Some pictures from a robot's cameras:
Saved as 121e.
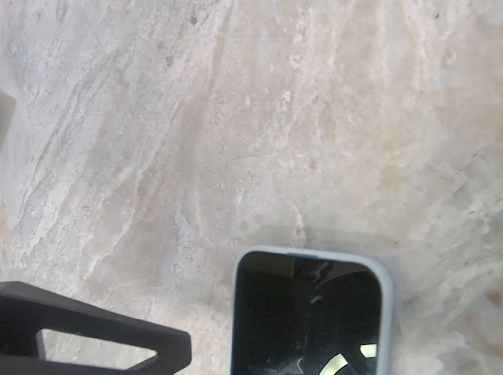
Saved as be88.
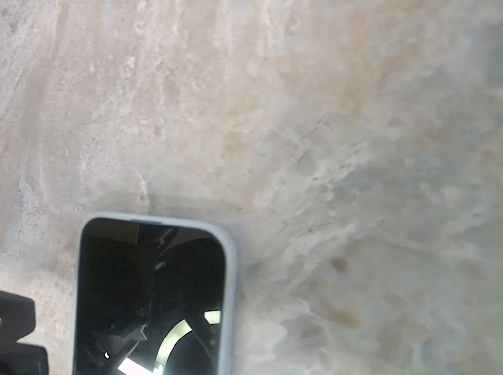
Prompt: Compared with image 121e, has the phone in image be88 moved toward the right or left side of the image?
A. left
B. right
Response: A. left

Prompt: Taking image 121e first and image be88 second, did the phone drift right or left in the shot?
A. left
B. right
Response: A. left

